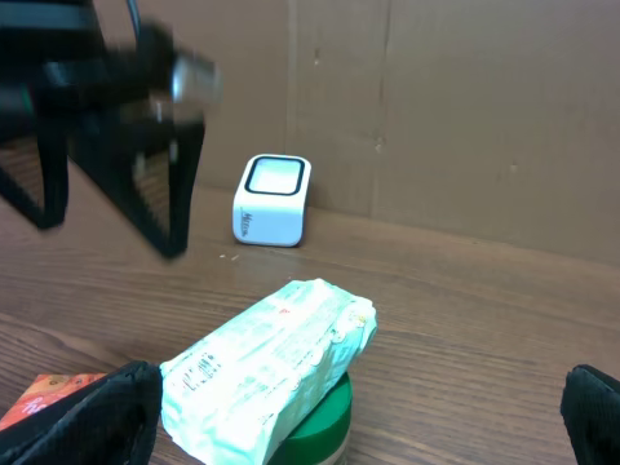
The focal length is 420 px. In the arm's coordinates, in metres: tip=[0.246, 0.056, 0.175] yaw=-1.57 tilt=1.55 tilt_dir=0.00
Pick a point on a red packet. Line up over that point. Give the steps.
Red packet: at (53, 386)
Where the gripper would land: below the image
Gap right in the image ~ -0.200 m
Gap up in the image ~ 0.138 m
Image right, in the arm's axes = (cos(yaw), sin(yaw)) = (cos(-1.57), sin(-1.57)) = (0.001, -1.000)
Image up, in the arm's axes = (-sin(yaw), cos(yaw)) = (1.000, 0.001)
Move = gap right * image right + gap up * image up = -0.200 * (0.001, -1.000) + 0.138 * (1.000, 0.001) = (0.138, 0.200) m
New position = tip + move = (0.246, 0.056) + (0.138, 0.200) = (0.384, 0.256) m
Length of the move = sqrt(0.138**2 + 0.200**2) = 0.243 m
Lined up already (within 0.02 m)? 0.243 >= 0.02, so no
